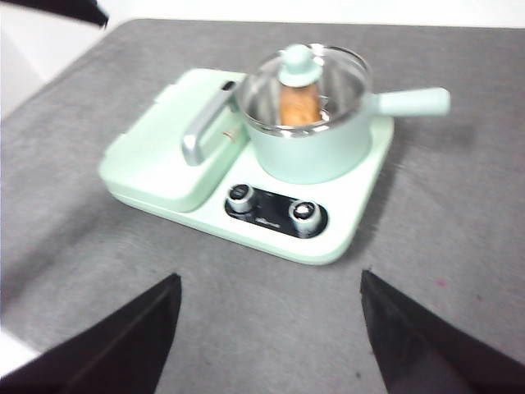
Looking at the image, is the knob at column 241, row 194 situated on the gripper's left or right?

left

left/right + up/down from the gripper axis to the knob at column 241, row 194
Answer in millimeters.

33 millimeters left / 86 millimeters down

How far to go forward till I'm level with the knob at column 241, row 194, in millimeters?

305 millimeters

